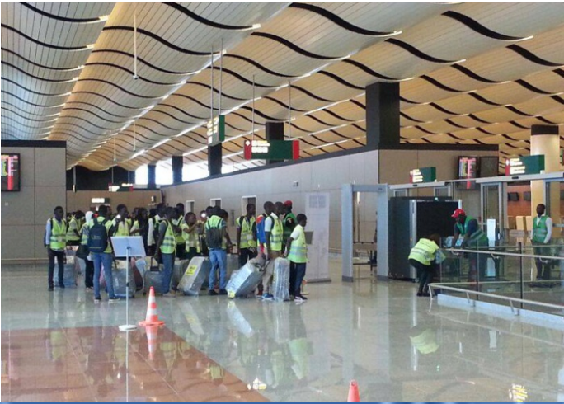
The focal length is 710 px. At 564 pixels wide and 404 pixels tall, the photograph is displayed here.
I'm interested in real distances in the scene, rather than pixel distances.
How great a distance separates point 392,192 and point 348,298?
665 centimetres

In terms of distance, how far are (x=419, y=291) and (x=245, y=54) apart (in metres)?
10.5

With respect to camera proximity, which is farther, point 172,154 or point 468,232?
point 172,154

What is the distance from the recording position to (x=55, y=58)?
18812 mm

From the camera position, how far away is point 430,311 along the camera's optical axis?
11.3 metres

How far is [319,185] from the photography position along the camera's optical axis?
25938mm

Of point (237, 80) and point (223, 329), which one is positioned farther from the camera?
point (237, 80)

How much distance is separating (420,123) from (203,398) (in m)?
30.0

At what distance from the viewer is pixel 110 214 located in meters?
13.9

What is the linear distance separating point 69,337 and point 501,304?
21.7ft

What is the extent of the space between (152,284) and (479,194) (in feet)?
24.2

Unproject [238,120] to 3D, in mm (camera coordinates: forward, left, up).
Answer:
(35438, 2160, 4053)

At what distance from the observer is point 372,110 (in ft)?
71.4

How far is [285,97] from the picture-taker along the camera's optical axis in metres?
28.6

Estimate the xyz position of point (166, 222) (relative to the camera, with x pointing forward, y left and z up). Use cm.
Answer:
(1294, 210, -37)

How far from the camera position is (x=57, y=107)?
96.1 feet

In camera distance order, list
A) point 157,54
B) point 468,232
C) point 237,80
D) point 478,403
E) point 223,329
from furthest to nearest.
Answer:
point 237,80 → point 157,54 → point 468,232 → point 223,329 → point 478,403

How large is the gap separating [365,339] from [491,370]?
210cm

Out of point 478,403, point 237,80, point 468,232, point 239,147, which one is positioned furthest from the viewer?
point 239,147

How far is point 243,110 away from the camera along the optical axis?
32.5 metres

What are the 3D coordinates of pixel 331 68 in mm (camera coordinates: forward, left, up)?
(22938, -1611, 4301)

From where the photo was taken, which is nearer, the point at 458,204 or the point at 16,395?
the point at 16,395

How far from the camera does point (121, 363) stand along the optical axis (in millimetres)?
7281
